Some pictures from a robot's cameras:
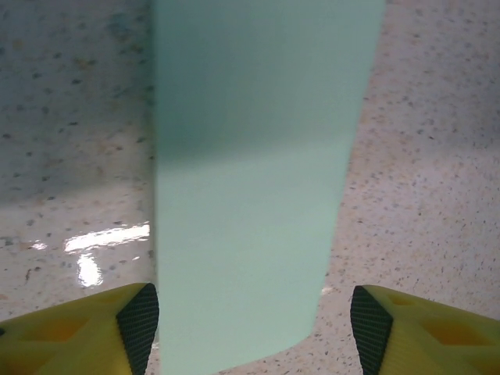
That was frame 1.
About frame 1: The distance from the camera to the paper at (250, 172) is 14.7cm.
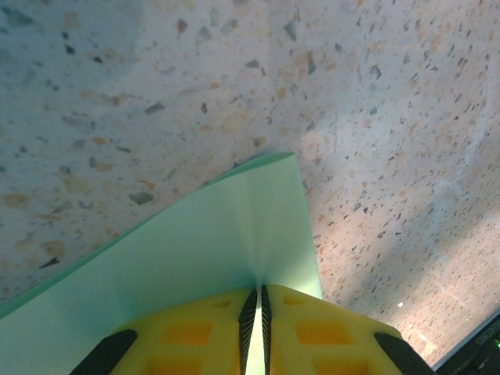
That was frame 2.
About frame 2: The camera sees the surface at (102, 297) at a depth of 6.4cm.
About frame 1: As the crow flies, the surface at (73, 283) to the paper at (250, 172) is 9.3cm.
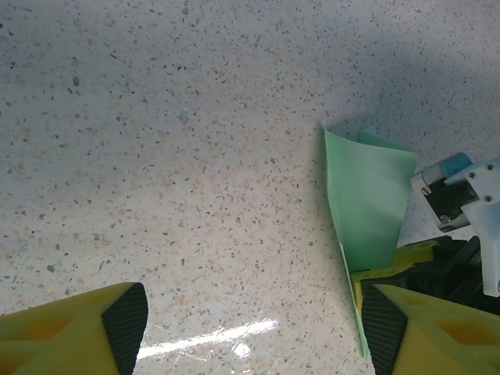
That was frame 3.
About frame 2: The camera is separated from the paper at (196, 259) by 7.2cm.
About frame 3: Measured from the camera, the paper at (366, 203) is 25.0cm away.
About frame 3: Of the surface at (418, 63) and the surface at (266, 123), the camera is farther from the surface at (418, 63).
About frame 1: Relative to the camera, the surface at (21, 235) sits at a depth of 11.7cm.
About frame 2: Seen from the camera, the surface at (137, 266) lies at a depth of 6.5cm.
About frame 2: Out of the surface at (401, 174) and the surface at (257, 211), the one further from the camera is the surface at (401, 174).
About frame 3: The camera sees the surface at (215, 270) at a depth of 20.8cm.
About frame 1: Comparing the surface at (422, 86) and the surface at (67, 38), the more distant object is the surface at (422, 86).
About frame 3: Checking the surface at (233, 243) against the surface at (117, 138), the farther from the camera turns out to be the surface at (233, 243).
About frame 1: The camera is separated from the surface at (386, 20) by 14.8cm.
